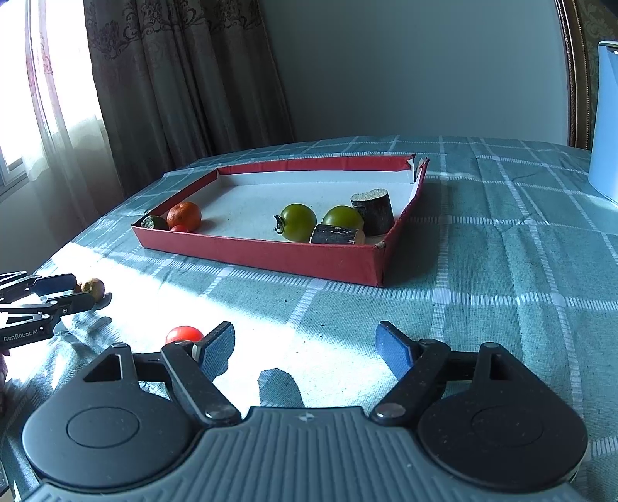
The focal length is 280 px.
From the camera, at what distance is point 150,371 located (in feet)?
0.265

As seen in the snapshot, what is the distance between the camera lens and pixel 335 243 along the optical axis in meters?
0.199

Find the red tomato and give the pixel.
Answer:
(184, 334)

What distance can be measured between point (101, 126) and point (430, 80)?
1176 millimetres

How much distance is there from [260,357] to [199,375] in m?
0.102

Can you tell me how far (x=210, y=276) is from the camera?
0.253m

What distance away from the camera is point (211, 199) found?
1.379ft

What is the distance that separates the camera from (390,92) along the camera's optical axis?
960 mm

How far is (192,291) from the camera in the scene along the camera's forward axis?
240 mm

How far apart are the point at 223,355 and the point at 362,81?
1.191 metres

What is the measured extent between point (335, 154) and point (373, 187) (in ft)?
0.571

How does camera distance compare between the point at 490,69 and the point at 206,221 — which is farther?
the point at 490,69

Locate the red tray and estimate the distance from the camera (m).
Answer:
[309,263], 0.210 m

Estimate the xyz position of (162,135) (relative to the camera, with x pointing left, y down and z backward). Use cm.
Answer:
(51.5, -43.8, -88.5)

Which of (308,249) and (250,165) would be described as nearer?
(308,249)

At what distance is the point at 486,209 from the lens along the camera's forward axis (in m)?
0.247

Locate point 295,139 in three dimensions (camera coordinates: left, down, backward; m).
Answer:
(0.048, -0.586, -1.363)

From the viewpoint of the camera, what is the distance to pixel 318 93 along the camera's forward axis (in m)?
1.145

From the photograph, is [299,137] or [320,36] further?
[299,137]
